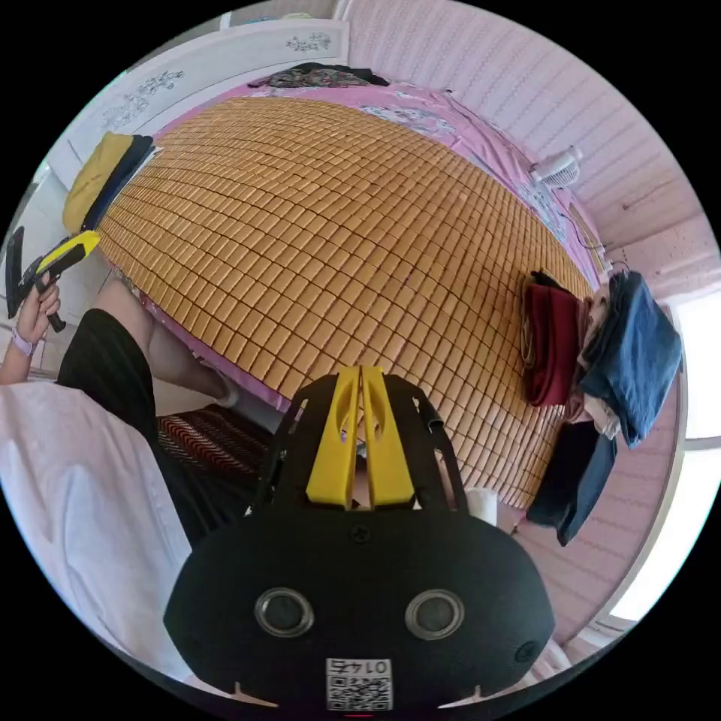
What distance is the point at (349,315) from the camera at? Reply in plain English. Maybe 30.9 cm.
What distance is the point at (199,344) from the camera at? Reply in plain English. Maybe 26.8 cm.
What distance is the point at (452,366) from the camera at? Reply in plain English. Maybe 33.2 cm.
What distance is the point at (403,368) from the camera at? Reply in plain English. Maybe 31.5 cm.
